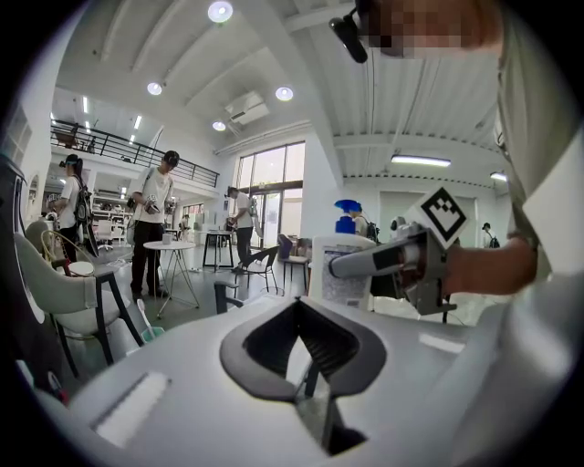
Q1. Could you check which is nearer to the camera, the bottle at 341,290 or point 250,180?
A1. The bottle at 341,290

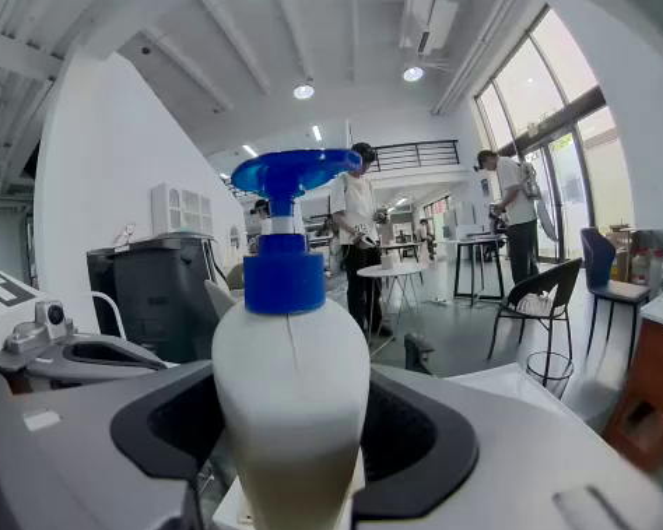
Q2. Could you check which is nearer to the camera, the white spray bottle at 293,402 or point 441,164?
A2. The white spray bottle at 293,402

